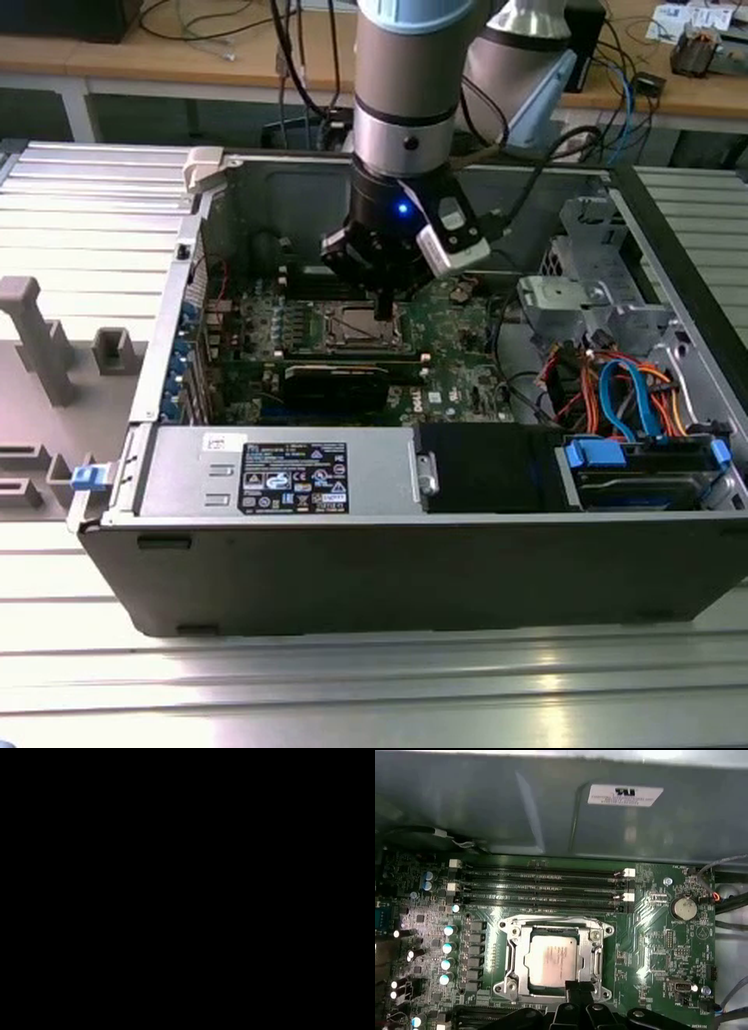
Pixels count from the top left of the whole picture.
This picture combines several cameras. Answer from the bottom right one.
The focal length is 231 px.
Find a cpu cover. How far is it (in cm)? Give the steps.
Pixel: (515, 945)
Edge pixels: (506, 958), (602, 962)
Apparent span = √((602 − 506)² + (962 − 958)²) = 96 px
Physical span ≈ 8.3 cm
Distance from the camera = focal length × physical span ÷ apparent span = 231 × 8.3 ÷ 96 = 20.0 cm
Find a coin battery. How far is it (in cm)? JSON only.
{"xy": [684, 908], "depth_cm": 20.1}
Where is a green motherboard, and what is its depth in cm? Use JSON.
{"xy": [655, 943], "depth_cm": 20.4}
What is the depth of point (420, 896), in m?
0.207
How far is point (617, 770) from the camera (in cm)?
8.3
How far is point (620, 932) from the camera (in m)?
0.205
